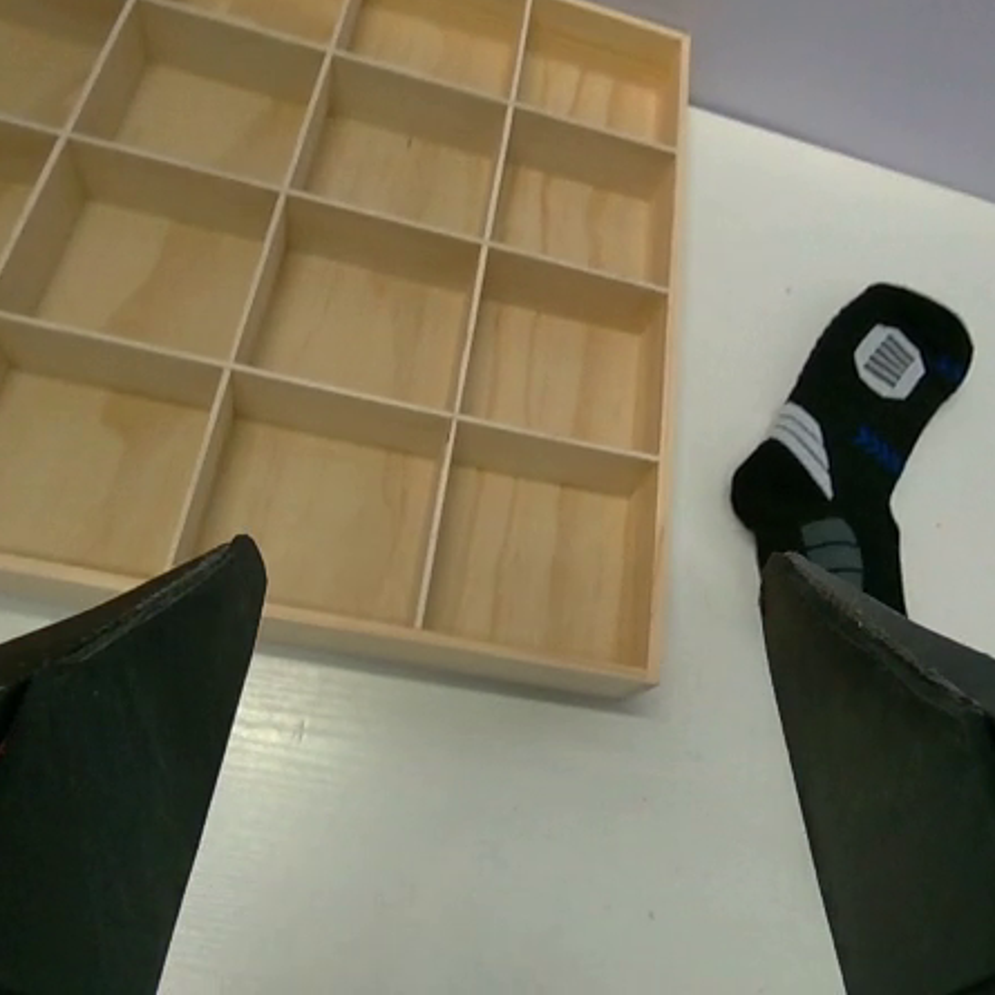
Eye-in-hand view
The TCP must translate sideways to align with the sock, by 15 cm to the right.
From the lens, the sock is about 50 cm away.
